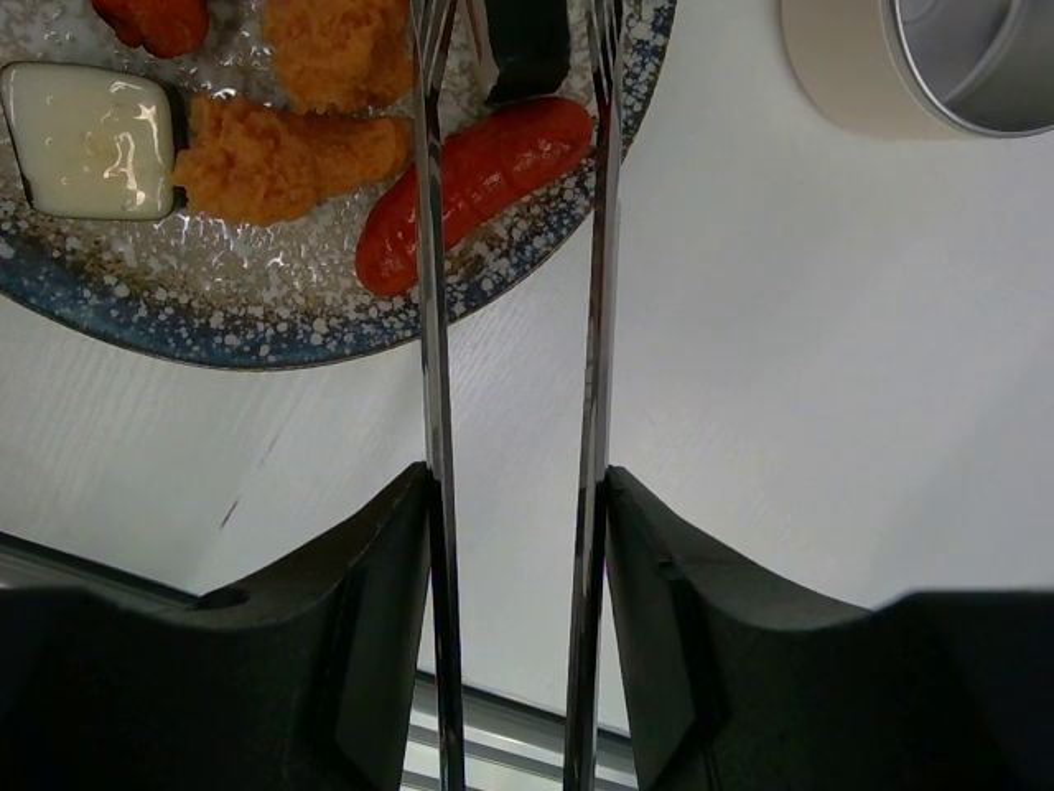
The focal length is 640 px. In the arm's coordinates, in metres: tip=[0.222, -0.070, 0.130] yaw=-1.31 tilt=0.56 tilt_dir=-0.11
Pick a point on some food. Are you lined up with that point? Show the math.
Food: at (257, 165)
Going straight down, the gripper lands at: (457, 349)
Gap right in the picture ≈ -0.061 m
Gap up in the picture ≈ 0.069 m
Picture right, in the arm's axes = (cos(yaw), sin(yaw)) = (cos(-1.31), sin(-1.31)) = (0.258, -0.966)
Picture up, in the arm's axes = (-sin(yaw), cos(yaw)) = (0.966, 0.258)
Move = gap right · picture right + gap up · picture up = -0.061 · (0.258, -0.966) + 0.069 · (0.966, 0.258) = (0.051, 0.077) m
Goal = tip + move = (0.222, -0.070) + (0.051, 0.077) = (0.273, 0.007) m
Length of the move = √(0.051² + 0.077²) = 0.092 m
Lined up (within 0.02 m)? 0.092 ≥ 0.02, so no
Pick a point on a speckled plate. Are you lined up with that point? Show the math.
Speckled plate: at (188, 289)
Going straight down, the gripper lands at: (457, 349)
Gap right in the picture ≈ -0.095 m
Gap up in the picture ≈ 0.029 m
Picture right, in the arm's axes = (cos(yaw), sin(yaw)) = (cos(-1.31), sin(-1.31)) = (0.258, -0.966)
Picture up, in the arm's axes = (-sin(yaw), cos(yaw)) = (0.966, 0.258)
Move = gap right · picture right + gap up · picture up = -0.095 · (0.258, -0.966) + 0.029 · (0.966, 0.258) = (0.004, 0.099) m
Goal = tip + move = (0.222, -0.070) + (0.004, 0.099) = (0.226, 0.029) m
Length of the move = √(0.004² + 0.099²) = 0.099 m
Lined up (within 0.02 m)? 0.099 ≥ 0.02, so no
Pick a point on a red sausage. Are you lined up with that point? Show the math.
Red sausage: at (536, 140)
Going straight down, the gripper lands at: (457, 349)
Gap right in the picture ≈ 0.023 m
Gap up in the picture ≈ 0.078 m
Picture right, in the arm's axes = (cos(yaw), sin(yaw)) = (cos(-1.31), sin(-1.31)) = (0.258, -0.966)
Picture up, in the arm's axes = (-sin(yaw), cos(yaw)) = (0.966, 0.258)
Move = gap right · picture right + gap up · picture up = 0.023 · (0.258, -0.966) + 0.078 · (0.966, 0.258) = (0.081, -0.002) m
Goal = tip + move = (0.222, -0.070) + (0.081, -0.002) = (0.303, -0.072) m
Length of the move = √(0.081² + (-0.002)²) = 0.081 m
Lined up (within 0.02 m)? 0.081 ≥ 0.02, so no
